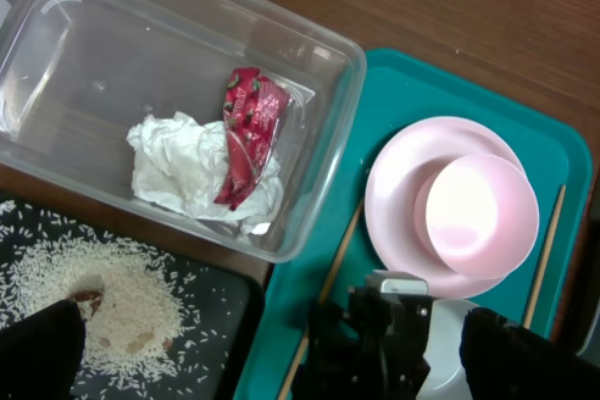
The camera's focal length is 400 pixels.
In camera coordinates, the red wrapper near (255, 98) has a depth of 0.360 m.
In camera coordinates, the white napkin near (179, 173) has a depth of 0.339 m.
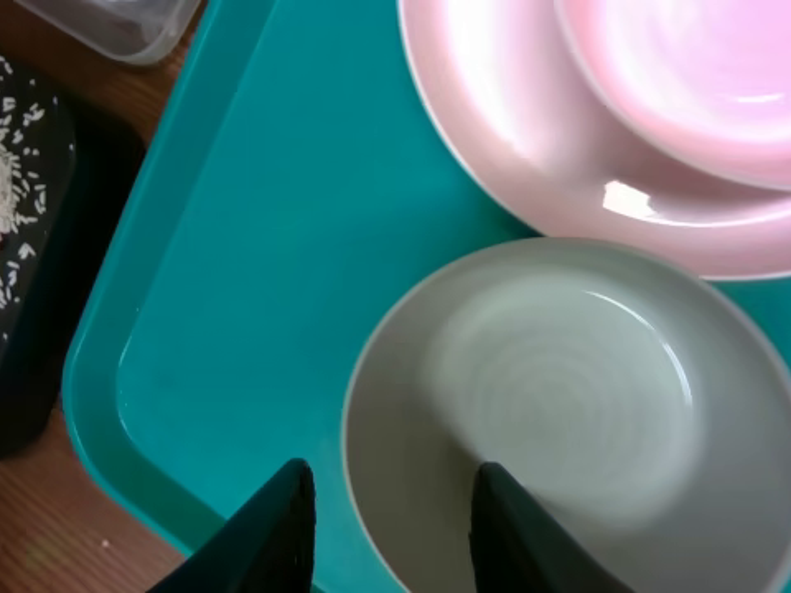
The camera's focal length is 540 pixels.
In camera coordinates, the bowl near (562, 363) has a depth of 0.180 m.
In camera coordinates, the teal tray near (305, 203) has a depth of 0.207 m.
